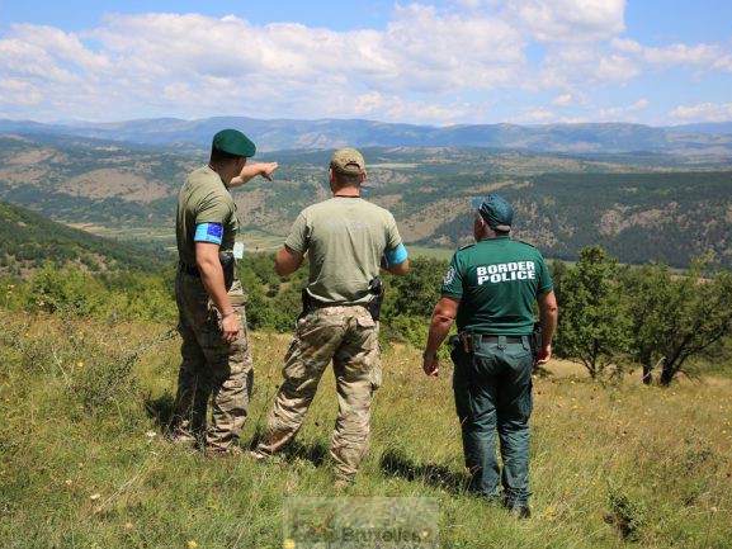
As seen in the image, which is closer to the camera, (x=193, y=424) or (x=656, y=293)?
(x=193, y=424)

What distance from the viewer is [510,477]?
12.9 ft

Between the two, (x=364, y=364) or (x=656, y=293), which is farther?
(x=656, y=293)

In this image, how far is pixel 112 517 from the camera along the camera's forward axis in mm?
2884

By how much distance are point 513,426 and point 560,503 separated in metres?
0.69

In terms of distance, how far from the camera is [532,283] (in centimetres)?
406

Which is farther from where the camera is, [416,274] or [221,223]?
[416,274]

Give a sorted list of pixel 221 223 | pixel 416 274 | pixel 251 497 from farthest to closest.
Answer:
1. pixel 416 274
2. pixel 221 223
3. pixel 251 497

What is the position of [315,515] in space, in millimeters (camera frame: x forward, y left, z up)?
(3093, 285, -1354)

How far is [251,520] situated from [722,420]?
35.6 feet

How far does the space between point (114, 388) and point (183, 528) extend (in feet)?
6.89

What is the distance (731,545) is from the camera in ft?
13.0

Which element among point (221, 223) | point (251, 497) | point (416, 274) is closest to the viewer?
point (251, 497)

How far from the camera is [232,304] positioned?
162 inches

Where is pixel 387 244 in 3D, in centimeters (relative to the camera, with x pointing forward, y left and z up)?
(414, -16, 23)

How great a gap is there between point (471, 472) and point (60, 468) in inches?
108

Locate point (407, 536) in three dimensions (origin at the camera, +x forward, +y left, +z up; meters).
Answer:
(3.06, -0.23, -1.46)

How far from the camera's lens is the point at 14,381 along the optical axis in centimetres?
479

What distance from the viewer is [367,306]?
13.2 ft

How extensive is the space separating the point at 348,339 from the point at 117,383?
2.11 meters

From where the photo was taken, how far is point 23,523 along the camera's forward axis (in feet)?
8.80

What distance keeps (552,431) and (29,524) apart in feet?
16.7

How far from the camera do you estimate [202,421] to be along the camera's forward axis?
4.40 m
